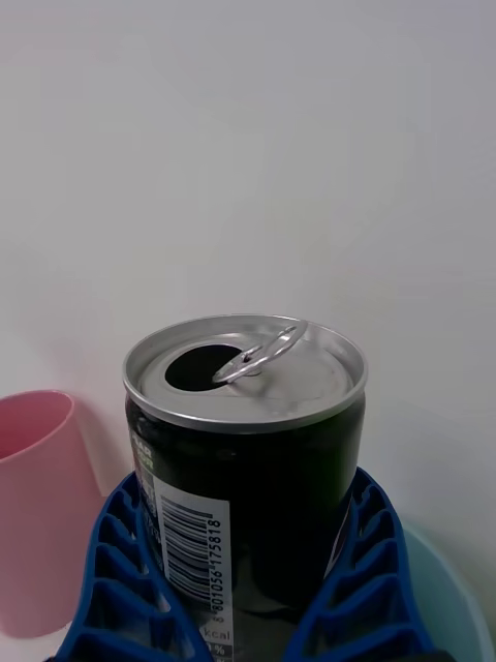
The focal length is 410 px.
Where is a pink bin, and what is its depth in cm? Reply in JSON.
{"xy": [36, 507], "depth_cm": 40.3}
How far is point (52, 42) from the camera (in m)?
0.284
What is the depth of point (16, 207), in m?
0.397
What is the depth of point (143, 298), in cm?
32.6
